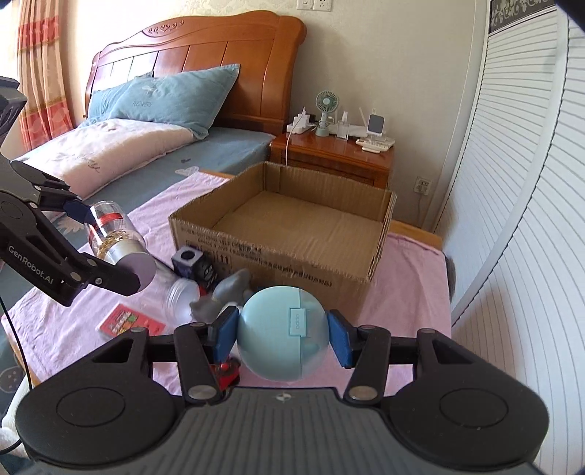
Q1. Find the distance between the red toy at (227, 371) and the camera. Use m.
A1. 0.220m.

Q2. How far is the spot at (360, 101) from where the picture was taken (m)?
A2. 1.113m.

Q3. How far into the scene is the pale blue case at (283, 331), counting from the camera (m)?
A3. 0.118m.

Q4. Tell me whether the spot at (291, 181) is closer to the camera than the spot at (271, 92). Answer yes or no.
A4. Yes.

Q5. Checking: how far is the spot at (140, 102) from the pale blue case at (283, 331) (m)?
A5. 1.365m.

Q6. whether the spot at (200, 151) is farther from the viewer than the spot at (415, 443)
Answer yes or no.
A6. Yes.

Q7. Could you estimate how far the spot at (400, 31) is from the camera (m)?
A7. 0.843m.

